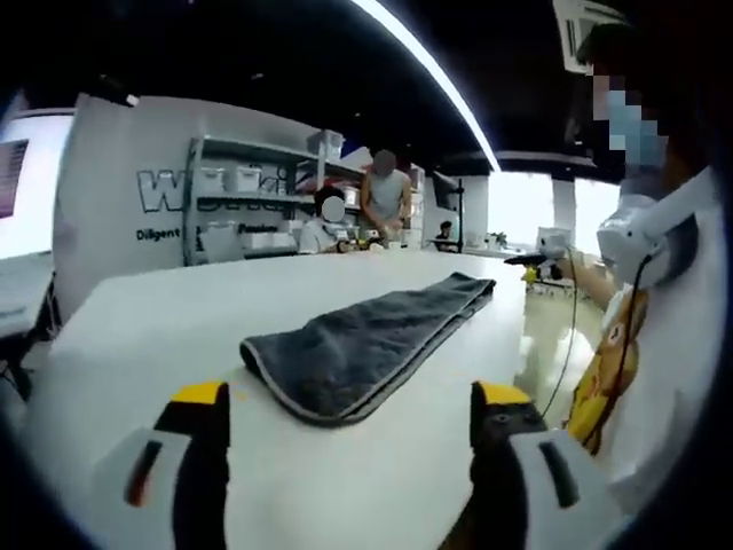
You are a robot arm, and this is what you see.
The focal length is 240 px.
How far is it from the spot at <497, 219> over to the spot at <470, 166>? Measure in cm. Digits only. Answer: 151
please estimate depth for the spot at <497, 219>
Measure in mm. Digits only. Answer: 5209
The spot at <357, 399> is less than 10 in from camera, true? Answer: Yes.
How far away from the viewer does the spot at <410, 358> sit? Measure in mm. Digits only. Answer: 275
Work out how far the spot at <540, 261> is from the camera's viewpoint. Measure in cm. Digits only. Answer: 54
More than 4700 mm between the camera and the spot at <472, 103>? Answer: No.
